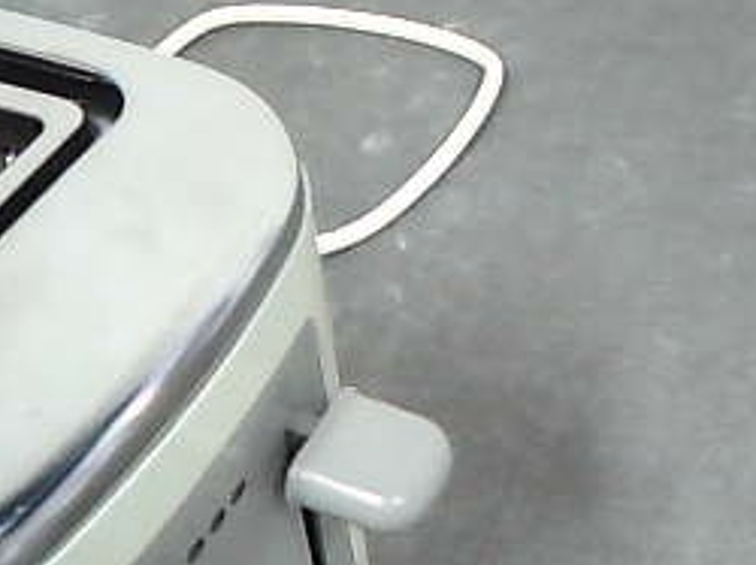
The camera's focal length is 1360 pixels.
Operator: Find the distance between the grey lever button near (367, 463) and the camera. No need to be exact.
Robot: 28 cm.
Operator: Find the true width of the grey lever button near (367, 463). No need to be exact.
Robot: 3 cm.
